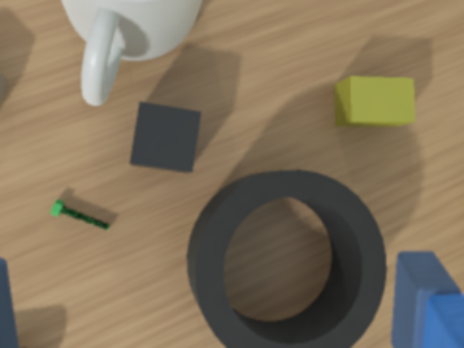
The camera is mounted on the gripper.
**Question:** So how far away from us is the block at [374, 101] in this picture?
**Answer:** Approx. 32.1 centimeters

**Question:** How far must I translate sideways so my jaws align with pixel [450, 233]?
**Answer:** Right 14.3 centimeters

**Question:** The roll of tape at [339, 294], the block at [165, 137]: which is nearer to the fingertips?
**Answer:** The block

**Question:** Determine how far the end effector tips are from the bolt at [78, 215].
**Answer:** Approx. 20.1 centimeters

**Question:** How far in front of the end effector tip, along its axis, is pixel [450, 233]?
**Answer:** Approx. 21.9 centimeters

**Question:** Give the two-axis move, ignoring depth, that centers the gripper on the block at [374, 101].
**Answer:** Right 8.5 centimeters; up 0.4 centimeters

